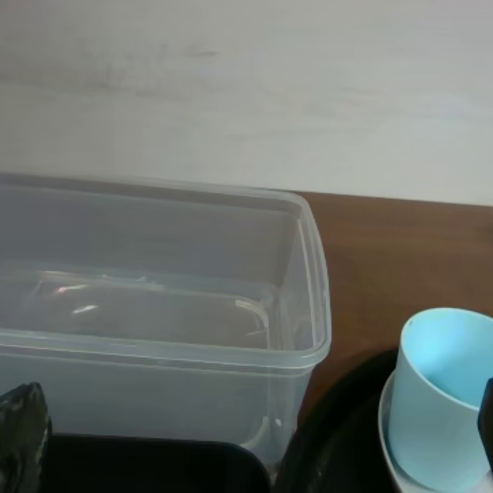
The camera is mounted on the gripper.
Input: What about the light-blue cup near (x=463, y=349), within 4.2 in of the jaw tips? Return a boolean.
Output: false
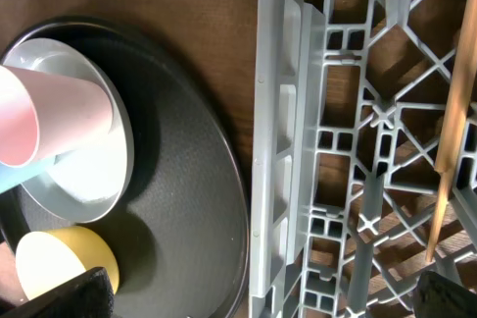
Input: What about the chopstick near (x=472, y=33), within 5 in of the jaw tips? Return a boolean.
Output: false
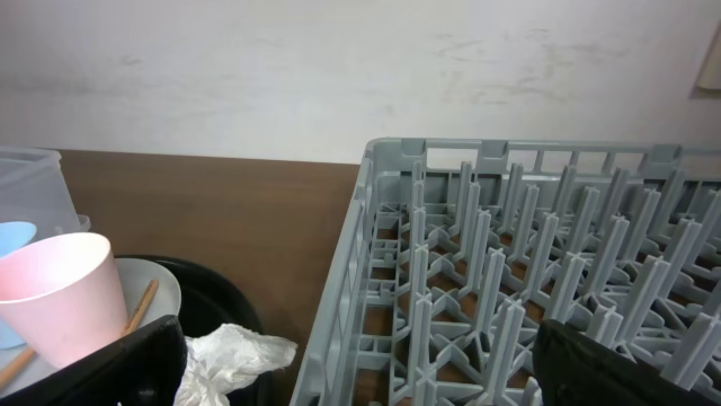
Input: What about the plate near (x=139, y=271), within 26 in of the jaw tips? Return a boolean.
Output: true
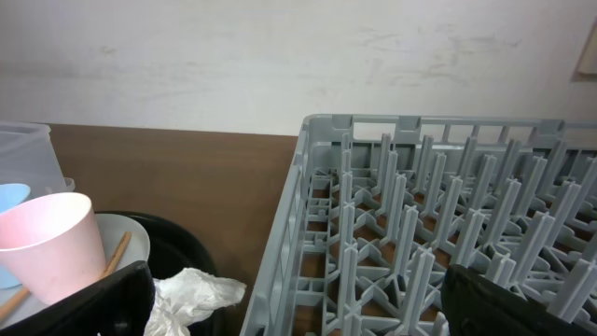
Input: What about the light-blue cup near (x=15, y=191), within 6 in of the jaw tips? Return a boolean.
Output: false
